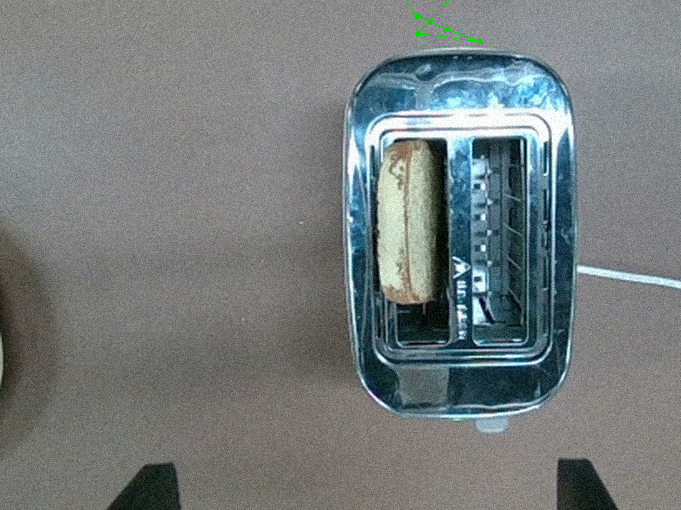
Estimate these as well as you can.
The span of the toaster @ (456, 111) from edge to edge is 154 mm.
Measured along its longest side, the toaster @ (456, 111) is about 249 mm.
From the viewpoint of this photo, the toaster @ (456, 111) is 412 mm away.
